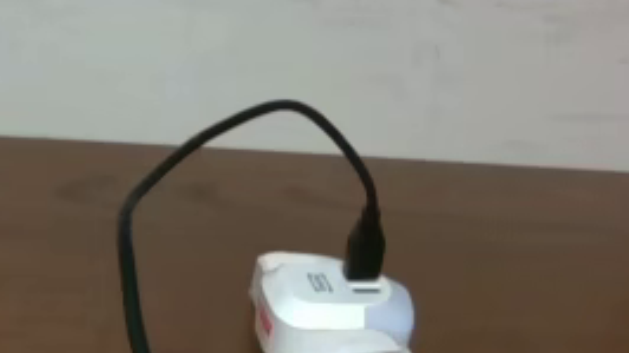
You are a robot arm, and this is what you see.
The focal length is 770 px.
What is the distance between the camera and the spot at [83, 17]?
Roughly 56.3 cm.
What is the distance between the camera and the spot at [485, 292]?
Roughly 49.8 cm.
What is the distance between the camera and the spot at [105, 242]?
Roughly 46.3 cm.
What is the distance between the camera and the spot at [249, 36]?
Roughly 60.6 cm.
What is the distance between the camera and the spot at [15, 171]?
Roughly 52.8 cm.
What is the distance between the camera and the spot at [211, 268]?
Roughly 46.0 cm.
